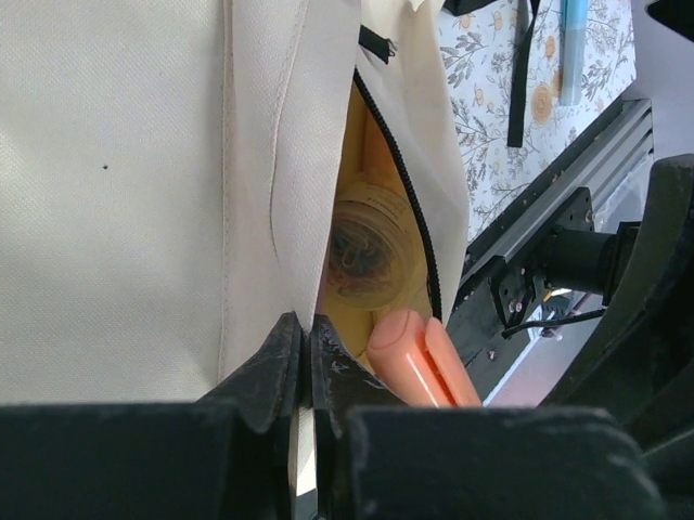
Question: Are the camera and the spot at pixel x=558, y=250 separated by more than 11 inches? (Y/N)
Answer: Y

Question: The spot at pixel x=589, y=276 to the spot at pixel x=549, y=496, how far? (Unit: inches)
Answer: 19.4 inches

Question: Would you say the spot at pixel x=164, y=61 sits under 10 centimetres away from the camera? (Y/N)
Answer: N

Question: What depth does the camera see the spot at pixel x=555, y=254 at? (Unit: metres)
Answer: 0.493 metres

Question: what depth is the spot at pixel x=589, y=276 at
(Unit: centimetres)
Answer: 47.0 centimetres

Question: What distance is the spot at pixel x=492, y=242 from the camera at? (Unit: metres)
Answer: 0.465 metres

